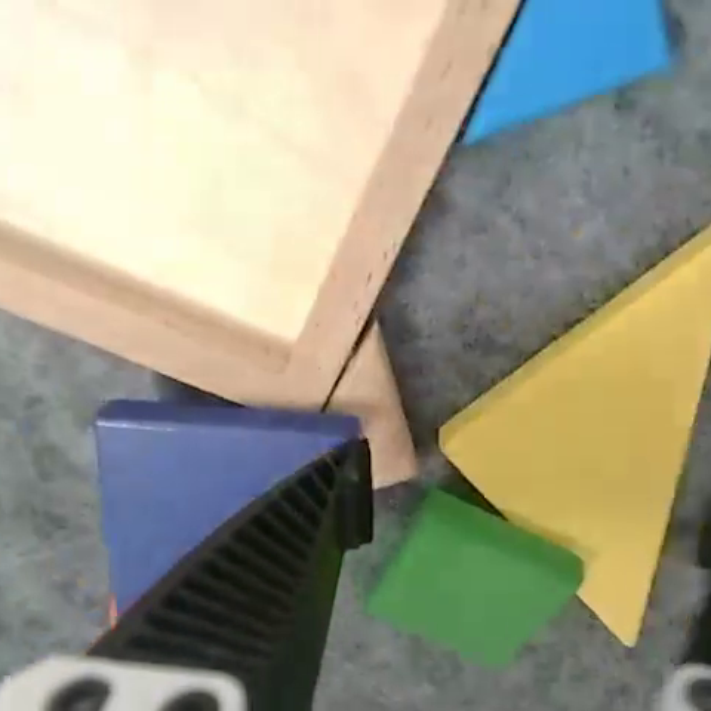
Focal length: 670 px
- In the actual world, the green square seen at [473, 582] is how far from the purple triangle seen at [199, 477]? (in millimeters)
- Around 60 mm, point to point.
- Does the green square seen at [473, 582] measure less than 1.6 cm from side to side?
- No
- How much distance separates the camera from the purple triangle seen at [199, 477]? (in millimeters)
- The camera is 124 mm from the purple triangle seen at [199, 477].
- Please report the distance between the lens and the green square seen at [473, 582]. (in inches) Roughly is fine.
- Estimated at 6 in.
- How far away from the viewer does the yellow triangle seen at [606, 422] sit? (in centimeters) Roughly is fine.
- The yellow triangle seen at [606, 422] sits about 13 cm away.
